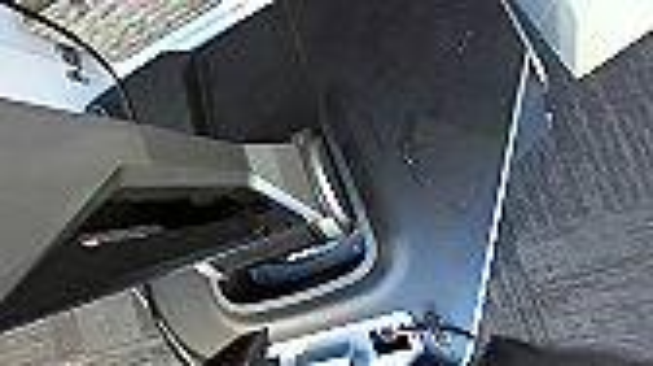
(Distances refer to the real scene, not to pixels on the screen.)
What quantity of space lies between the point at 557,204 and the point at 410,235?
1.277ft

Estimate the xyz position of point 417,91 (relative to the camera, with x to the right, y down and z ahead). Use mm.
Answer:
(117, -110, 393)

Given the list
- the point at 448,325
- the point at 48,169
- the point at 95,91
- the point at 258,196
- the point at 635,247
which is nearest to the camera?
the point at 48,169

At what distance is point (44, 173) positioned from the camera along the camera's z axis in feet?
0.39

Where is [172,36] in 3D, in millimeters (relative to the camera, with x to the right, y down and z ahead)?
(-320, -330, 748)

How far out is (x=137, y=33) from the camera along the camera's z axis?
705 millimetres

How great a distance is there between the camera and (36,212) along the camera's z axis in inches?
4.36

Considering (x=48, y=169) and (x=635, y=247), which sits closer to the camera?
(x=48, y=169)

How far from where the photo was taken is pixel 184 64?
0.54 meters

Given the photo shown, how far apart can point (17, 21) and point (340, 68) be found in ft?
2.15

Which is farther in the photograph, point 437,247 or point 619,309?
point 619,309

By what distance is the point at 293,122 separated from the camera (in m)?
0.47

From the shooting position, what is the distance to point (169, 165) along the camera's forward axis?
0.18 m

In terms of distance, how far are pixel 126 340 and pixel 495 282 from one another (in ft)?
2.99

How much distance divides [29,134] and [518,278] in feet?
2.33

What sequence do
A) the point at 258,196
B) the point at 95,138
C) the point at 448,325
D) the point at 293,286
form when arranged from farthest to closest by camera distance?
the point at 293,286 → the point at 448,325 → the point at 258,196 → the point at 95,138

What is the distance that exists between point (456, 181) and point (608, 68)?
17.61 inches

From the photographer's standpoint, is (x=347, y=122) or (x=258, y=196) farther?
(x=347, y=122)

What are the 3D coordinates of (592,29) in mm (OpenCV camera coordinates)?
(360, -205, 439)

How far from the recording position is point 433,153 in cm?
38.0

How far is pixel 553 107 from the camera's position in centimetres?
59.9

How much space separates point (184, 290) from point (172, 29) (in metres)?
0.56

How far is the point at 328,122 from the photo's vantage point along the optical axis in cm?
38.6
